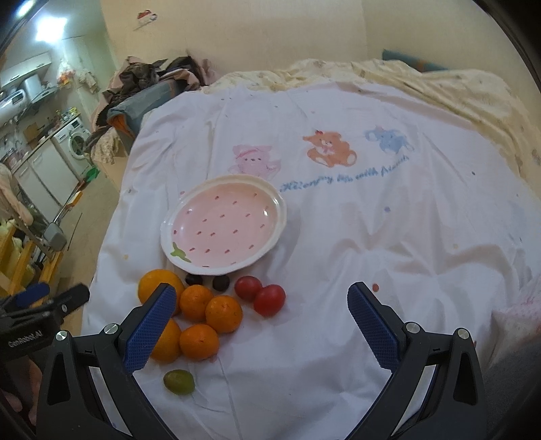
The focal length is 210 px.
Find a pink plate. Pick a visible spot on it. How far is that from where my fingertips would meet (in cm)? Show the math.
Where the fingertips would meet: at (264, 282), depth ~ 12.9 cm
Pink plate: at (230, 220), depth ~ 33.5 cm
Forward = object depth - fingertip depth = 33.5 - 12.9 = 20.6 cm
Right of the fingertips ~ -5.4 cm
Down from the fingertips ~ -4.4 cm
Straight-line distance = sqrt(forward**2 + right**2 + down**2) = sqrt(20.6**2 + (-5.4)**2 + (-4.4)**2) = 21.7 cm
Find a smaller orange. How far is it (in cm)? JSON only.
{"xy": [224, 310], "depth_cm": 20.6}
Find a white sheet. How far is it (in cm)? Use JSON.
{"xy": [436, 222], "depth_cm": 23.6}
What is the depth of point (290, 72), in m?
0.90
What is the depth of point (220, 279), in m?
0.25
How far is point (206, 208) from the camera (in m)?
0.36
